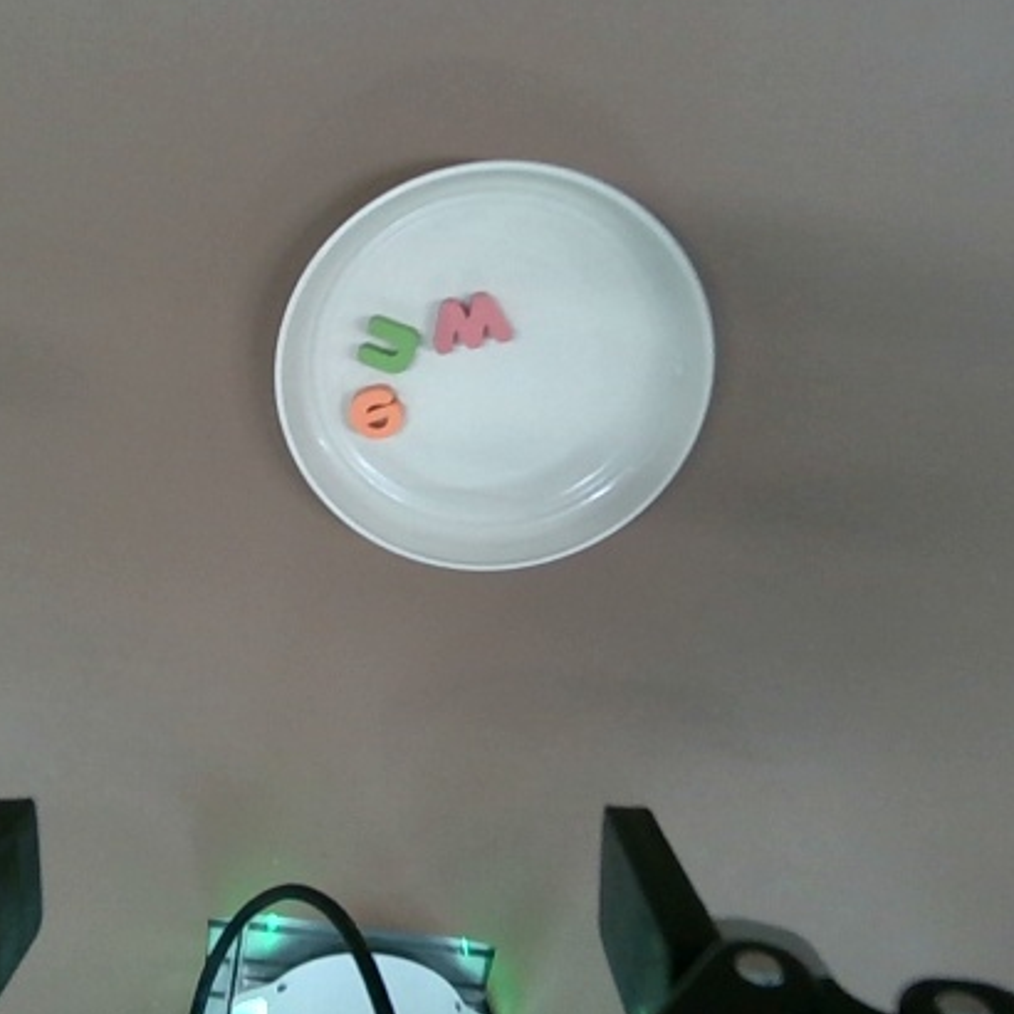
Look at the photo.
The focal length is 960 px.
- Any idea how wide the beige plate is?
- 19.7 cm
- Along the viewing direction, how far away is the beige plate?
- 45.4 cm
